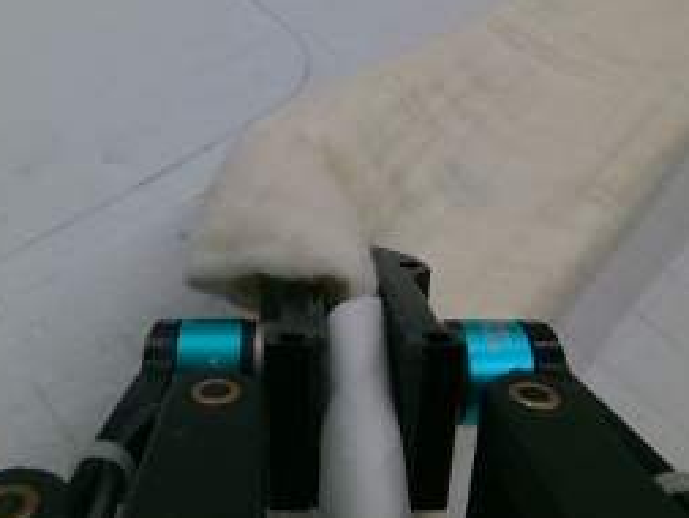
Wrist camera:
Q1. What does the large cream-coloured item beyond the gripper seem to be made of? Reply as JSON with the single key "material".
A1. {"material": "fabric"}

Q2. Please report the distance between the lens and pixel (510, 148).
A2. I'd estimate 17.2 centimetres.

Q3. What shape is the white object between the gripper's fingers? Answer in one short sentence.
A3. It is long and rounded, like a rod or tube.

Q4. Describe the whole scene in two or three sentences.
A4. A black gripper with bright blue metallic parts reaches in from the bottom of the view, with a white rod-like object between its fingers. Ahead of it, a cream-coloured piece of fabric lies across a pale surface marked with thin dark lines.

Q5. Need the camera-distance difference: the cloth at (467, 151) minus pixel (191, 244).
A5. The cloth at (467, 151) sits 5.2 centimetres further back.

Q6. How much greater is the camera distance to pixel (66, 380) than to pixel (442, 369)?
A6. It's 3.1 centimetres farther away.

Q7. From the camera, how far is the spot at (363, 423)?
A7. It's 8.3 centimetres away.

